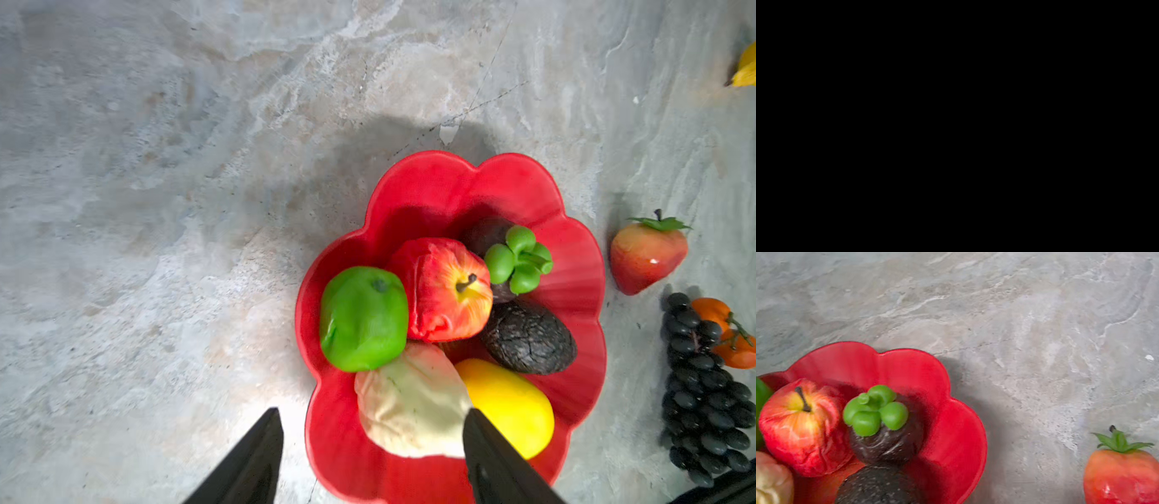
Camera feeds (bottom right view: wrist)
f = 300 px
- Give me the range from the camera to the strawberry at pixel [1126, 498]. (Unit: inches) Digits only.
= 7.0
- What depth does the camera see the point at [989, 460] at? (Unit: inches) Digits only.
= 10.3
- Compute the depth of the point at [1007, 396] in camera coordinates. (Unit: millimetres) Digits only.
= 300
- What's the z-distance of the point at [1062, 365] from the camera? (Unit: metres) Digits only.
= 0.311
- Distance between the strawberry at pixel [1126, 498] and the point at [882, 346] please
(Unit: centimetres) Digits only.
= 30.5
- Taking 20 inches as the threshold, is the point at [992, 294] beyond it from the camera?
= No
